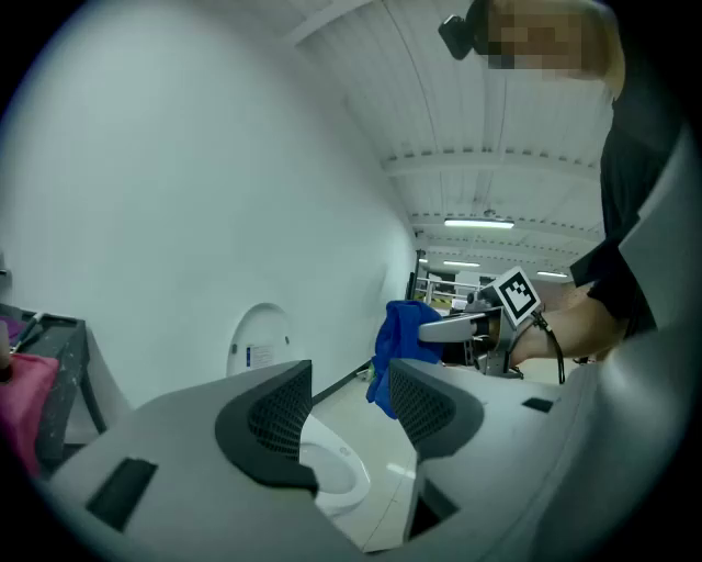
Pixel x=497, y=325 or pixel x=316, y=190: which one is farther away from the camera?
Probably pixel x=316, y=190.
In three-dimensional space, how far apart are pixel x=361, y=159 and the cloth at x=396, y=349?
About 190.4 centimeters, straight-line.
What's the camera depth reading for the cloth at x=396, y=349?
Approximately 21.7 centimeters.
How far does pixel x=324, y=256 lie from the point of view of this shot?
Maybe 121.6 centimeters.
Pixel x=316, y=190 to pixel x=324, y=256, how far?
Around 48.0 centimeters.
